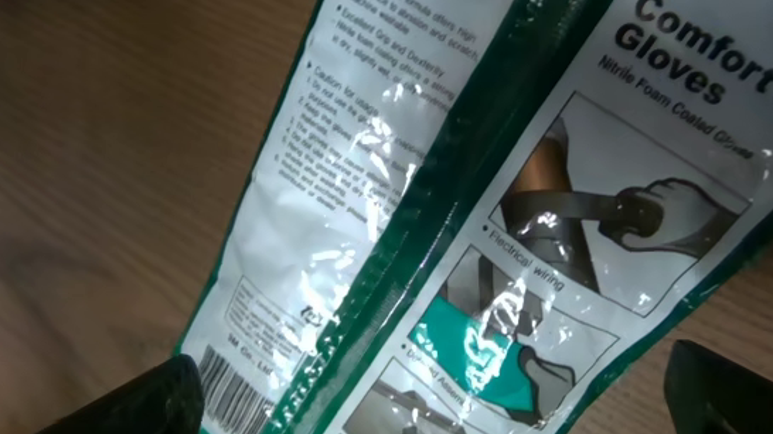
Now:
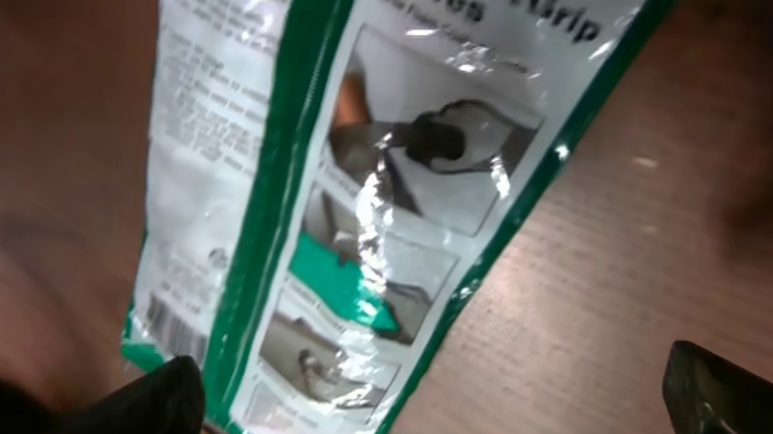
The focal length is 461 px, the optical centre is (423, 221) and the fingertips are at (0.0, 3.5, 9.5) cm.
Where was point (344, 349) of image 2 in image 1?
[463, 430]
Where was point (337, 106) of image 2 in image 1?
[525, 171]
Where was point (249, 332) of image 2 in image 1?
[335, 402]
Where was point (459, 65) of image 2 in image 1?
[681, 144]
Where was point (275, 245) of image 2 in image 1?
[397, 308]
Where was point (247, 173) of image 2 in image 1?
[372, 227]
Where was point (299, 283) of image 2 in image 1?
[420, 352]
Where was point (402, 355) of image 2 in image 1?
out of view
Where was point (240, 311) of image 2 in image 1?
[327, 376]
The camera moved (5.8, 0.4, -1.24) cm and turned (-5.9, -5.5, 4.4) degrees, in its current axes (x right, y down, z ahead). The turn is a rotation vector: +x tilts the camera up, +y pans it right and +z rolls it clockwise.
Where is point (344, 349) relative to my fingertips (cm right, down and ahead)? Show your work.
Match in image 1: (463, 430)
Lens distortion: small
Corrected for the turn = (463, 430) rotated by (5.9, 5.5, -4.4) degrees = (519, 372)
Shift in x = 519 - 344 = 175 px
Pixels from centre = 519 - 423 = 96 px
Depth = (focal length * move right - pixels from centre * move ahead) / shift = (461 * 5.8 - 96 * (-1.24)) / 175 = (2673.8 - (-119.04)) / 175 = 2792.84 / 175 = 16.0 cm
Right of the camera = (x - centre x) * depth / focal length = (344 - 423) * 16.0 / 461 = -2.7 cm
Down from the camera = (y - centre y) * depth / focal length = (349 - 221) * 16.0 / 461 = 4.4 cm
Offset = (right, down, depth) - fingertips = (-2.7, 4.4, 16.0) - (0.0, 3.5, 9.5) = (-2.7, 0.9, 6.5) cm
Between the fingers? no
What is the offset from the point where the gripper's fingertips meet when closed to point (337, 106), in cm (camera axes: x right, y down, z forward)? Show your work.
Match in image 1: (525, 171)
Lens distortion: small
Corrected for the turn = (525, 171) rotated by (5.9, 5.5, -4.4) degrees = (569, 110)
Shift in x = 569 - 337 = 232 px
Pixels from centre = 569 - 423 = 146 px
Depth = (focal length * move right - pixels from centre * move ahead) / shift = (461 * 5.8 - 146 * (-1.24)) / 232 = (2673.8 - (-181.04)) / 232 = 2854.84 / 232 = 12.3 cm
Right of the camera = (x - centre x) * depth / focal length = (337 - 423) * 12.3 / 461 = -2.3 cm
Down from the camera = (y - centre y) * depth / focal length = (106 - 221) * 12.3 / 461 = -3.1 cm
Offset = (right, down, depth) - fingertips = (-2.3, -3.1, 12.3) - (0.0, 3.5, 9.5) = (-2.3, -6.6, 2.8) cm
Between the fingers? no
